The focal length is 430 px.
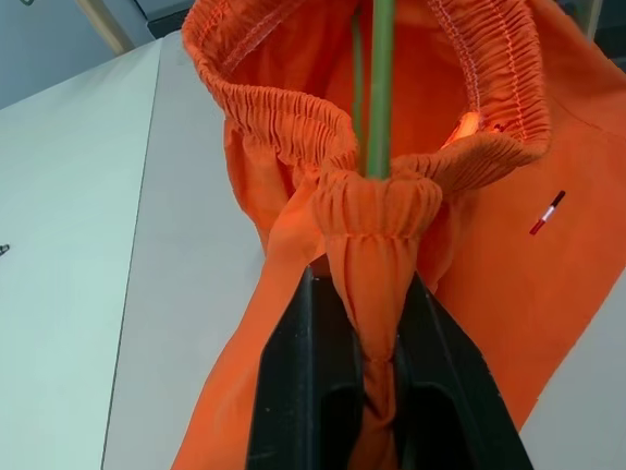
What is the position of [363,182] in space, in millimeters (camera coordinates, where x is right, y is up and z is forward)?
(8, 8, 65)

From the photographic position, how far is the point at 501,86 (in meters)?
0.12

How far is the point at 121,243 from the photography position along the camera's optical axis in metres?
0.40

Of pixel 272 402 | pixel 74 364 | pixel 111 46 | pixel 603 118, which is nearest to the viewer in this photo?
pixel 272 402

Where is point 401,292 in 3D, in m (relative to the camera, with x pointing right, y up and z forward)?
(0.014, -0.009, 0.067)

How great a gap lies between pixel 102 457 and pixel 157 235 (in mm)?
186

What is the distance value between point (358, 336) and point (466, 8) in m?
0.10

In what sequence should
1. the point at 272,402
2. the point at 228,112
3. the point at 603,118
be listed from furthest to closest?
the point at 603,118 → the point at 228,112 → the point at 272,402

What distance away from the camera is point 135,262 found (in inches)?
14.95

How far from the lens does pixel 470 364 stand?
6.2cm

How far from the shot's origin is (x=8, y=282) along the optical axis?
1.412 feet

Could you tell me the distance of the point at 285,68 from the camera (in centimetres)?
16.2

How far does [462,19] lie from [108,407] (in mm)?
322

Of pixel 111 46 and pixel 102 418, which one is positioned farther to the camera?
pixel 111 46

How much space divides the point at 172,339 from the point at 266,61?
0.23 meters

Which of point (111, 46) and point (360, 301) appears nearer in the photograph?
point (360, 301)

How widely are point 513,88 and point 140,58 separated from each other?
67.3cm

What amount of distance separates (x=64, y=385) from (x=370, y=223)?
35.3cm

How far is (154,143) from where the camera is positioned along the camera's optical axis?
48.6 centimetres

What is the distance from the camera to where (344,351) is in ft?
0.20

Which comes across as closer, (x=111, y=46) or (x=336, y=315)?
(x=336, y=315)

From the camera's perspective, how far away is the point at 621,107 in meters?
0.25

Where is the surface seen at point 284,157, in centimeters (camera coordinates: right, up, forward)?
(-0.9, 2.5, 13.8)
